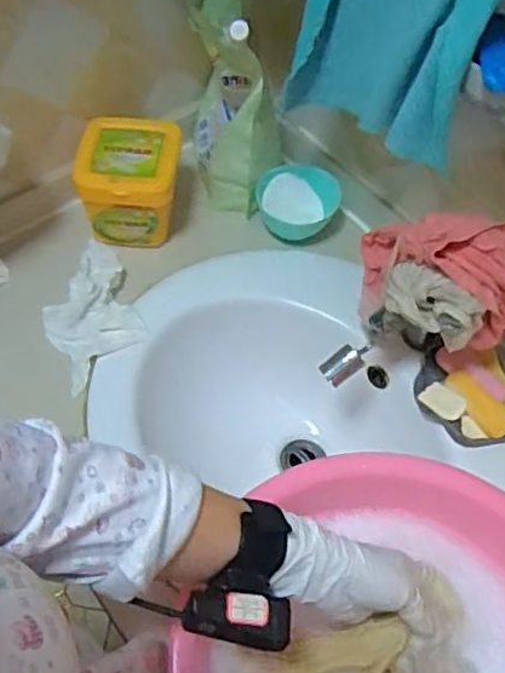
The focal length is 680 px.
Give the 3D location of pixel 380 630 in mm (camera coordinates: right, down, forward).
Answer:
(99, 233, 535)

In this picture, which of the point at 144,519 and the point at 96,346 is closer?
the point at 144,519

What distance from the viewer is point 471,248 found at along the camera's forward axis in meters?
0.632

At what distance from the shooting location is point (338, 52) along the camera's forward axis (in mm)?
667

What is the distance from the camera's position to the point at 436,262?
2.109 ft

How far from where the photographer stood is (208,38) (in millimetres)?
747

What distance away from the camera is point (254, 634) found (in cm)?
43.5

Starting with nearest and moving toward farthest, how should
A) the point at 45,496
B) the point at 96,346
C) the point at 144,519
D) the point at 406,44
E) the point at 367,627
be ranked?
the point at 45,496 < the point at 144,519 < the point at 367,627 < the point at 406,44 < the point at 96,346

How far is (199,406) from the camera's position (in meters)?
0.849

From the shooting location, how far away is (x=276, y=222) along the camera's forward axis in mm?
878

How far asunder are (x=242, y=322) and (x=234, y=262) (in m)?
0.076

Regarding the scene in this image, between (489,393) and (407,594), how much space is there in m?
0.301

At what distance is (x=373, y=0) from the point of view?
618 mm

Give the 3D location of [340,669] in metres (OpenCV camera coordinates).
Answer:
(0.069, 0.266, 0.531)

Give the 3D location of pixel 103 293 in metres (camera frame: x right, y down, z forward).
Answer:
(-0.180, -0.050, 0.795)

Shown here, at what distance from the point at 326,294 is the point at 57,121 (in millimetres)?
383

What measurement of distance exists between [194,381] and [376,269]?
10.25 inches

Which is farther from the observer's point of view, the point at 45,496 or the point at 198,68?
the point at 198,68

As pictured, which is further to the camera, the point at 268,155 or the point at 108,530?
the point at 268,155

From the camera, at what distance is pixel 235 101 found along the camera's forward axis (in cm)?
83.5

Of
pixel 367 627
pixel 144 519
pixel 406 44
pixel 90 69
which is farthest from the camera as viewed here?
pixel 90 69

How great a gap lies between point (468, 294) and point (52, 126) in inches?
20.12

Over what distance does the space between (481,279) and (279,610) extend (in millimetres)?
348
